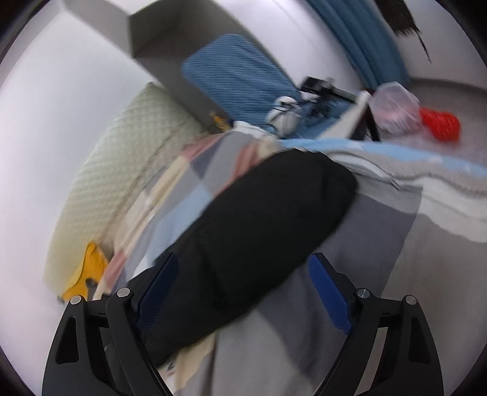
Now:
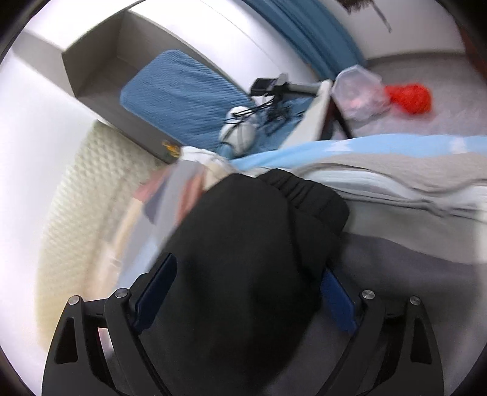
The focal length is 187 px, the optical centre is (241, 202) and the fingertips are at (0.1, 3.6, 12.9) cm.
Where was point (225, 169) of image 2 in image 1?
[275, 145]
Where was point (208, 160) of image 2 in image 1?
[261, 135]
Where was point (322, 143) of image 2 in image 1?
[345, 139]
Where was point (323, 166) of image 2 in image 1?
[340, 152]
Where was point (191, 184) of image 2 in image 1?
[245, 150]
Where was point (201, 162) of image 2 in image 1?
[254, 136]
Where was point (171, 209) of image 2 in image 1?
[224, 167]
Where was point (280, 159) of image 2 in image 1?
[315, 144]
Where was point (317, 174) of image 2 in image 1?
[336, 156]
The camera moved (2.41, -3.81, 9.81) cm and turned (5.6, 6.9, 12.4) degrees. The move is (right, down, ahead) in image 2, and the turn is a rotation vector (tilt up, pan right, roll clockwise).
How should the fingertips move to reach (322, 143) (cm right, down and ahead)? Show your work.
Same point in image 1: (345, 139)
Lens distortion: too large to triangulate
Depth by eye ≈ 19.8 cm
Right of the camera ≈ 9.4 cm
Down from the camera ≈ -7.0 cm
Offset = (right, down, depth) - fingertips = (9.4, -7.0, 19.8) - (0.1, 3.6, 12.9) = (9.3, -10.6, 6.9) cm
Between the fingers? no
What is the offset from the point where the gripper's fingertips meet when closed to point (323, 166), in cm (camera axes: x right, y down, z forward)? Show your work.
Same point in image 1: (340, 152)
Lens distortion: too large to triangulate
Depth by eye ≈ 13.6 cm
Right of the camera ≈ 6.4 cm
Down from the camera ≈ -2.9 cm
Offset = (right, down, depth) - fingertips = (6.4, -2.9, 13.6) - (0.1, 3.6, 12.9) = (6.3, -6.5, 0.7) cm
Between the fingers? no
